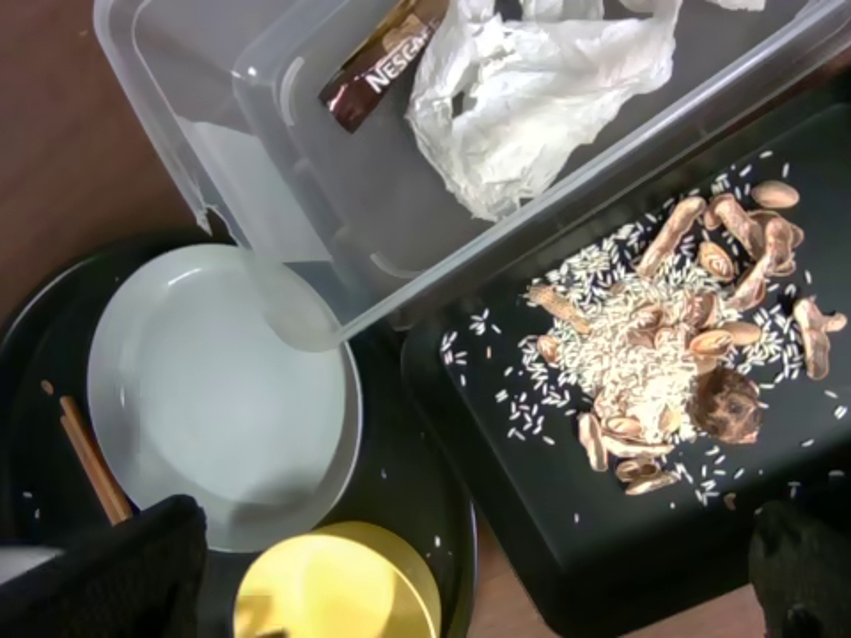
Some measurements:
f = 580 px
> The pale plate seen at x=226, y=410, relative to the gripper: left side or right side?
Left.
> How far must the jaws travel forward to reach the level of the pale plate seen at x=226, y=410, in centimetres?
Roughly 23.1cm.
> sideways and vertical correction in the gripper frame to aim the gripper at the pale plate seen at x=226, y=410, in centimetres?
Left by 15.8cm and down by 13.2cm.
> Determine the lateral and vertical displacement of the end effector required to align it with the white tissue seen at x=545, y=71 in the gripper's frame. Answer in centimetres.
Right by 3.1cm and up by 6.4cm.
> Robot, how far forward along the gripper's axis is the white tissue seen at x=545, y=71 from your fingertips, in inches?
Roughly 8.6in.
